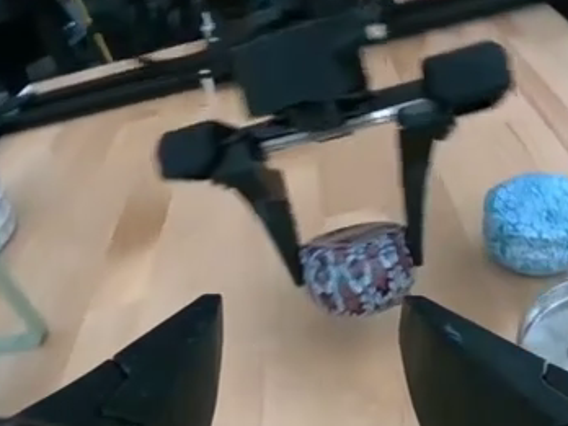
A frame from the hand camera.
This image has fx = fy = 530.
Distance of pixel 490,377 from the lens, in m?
0.072 m
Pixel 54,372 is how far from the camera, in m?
0.359 m
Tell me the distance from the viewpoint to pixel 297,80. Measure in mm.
235 mm
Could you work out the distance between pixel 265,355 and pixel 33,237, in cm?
29.4 cm
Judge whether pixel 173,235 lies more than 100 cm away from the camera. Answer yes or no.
No
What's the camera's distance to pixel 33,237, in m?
0.501 m
